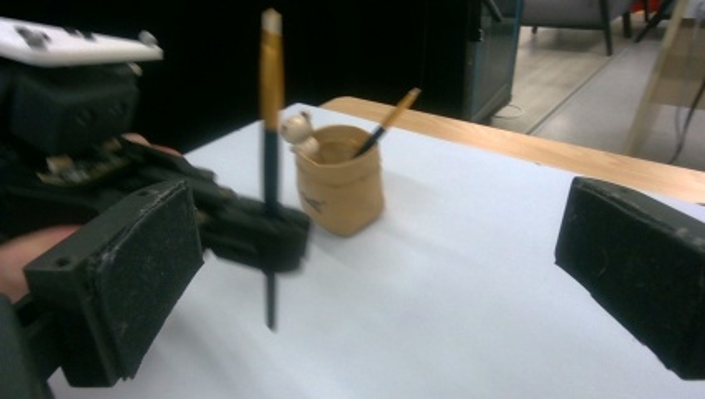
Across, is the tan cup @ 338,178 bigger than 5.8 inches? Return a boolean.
False
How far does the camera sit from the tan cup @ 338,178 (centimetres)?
Approx. 29.1 centimetres
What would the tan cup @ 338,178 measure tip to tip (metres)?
Approx. 0.104 metres
